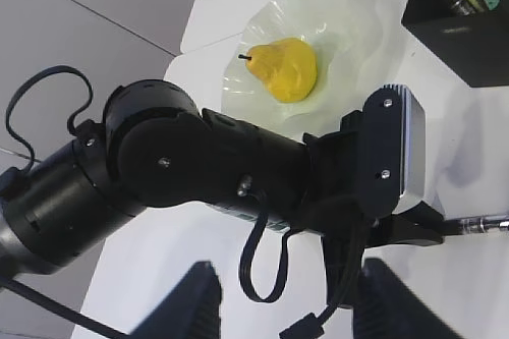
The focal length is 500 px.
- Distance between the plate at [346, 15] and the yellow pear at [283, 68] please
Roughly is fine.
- Around 9cm.
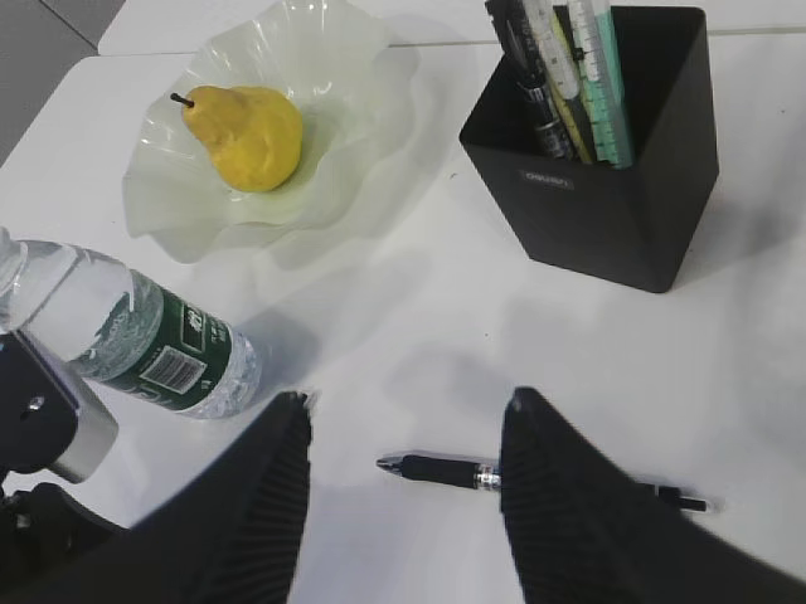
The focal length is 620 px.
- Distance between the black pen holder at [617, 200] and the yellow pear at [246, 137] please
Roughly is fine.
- Around 27cm.
